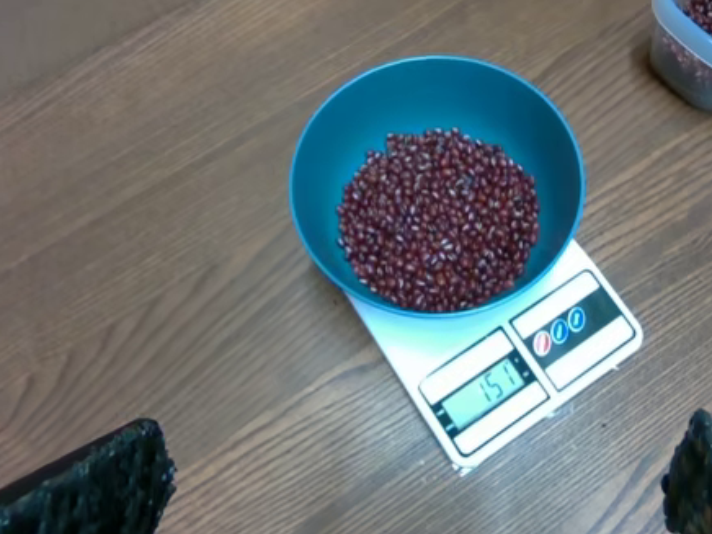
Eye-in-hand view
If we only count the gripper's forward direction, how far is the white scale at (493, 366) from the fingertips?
Approx. 20.9 centimetres.
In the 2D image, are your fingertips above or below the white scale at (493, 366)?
The fingertips appear below the white scale at (493, 366) in the 2D image.
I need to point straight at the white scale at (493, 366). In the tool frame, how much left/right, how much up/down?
It's 4.3 centimetres right and 13.9 centimetres down.
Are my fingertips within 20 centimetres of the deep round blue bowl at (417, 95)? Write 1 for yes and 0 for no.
0
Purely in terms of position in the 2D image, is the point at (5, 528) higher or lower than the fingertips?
In the 2D image, the point at (5, 528) appears lower than the fingertips.
